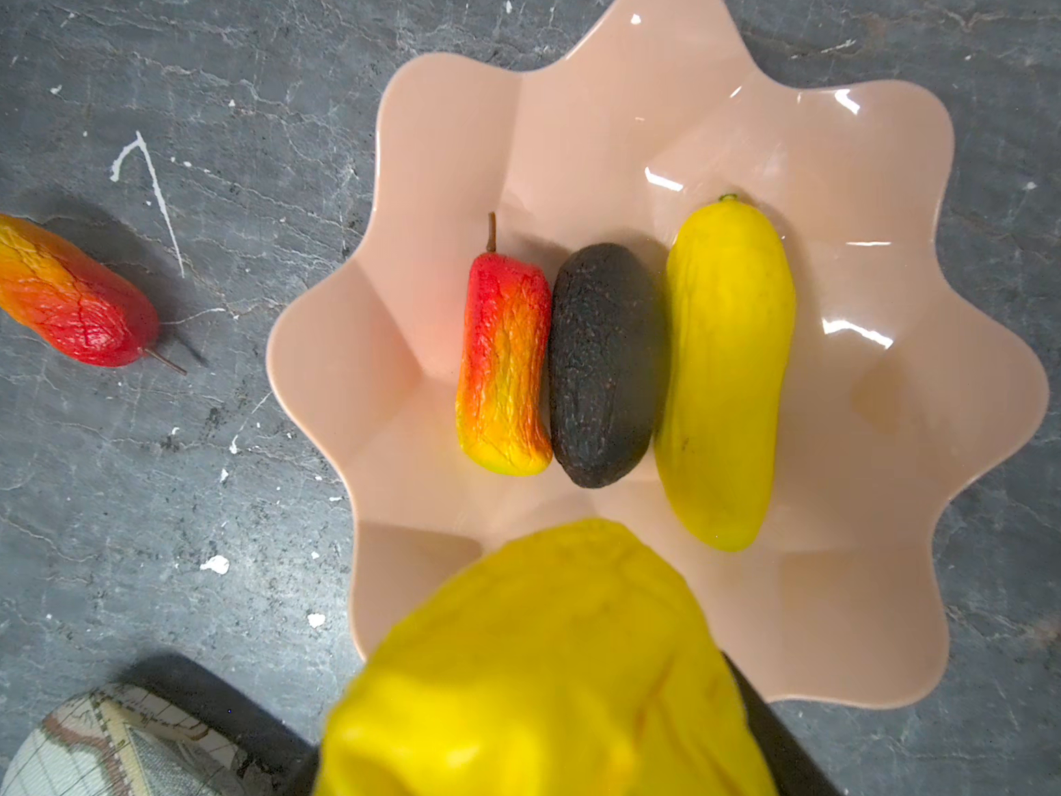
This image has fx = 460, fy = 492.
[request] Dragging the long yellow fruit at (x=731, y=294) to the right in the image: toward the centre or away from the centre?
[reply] Away from the centre.
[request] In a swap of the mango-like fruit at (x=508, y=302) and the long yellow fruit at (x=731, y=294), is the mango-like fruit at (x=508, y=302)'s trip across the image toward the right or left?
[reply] Right.
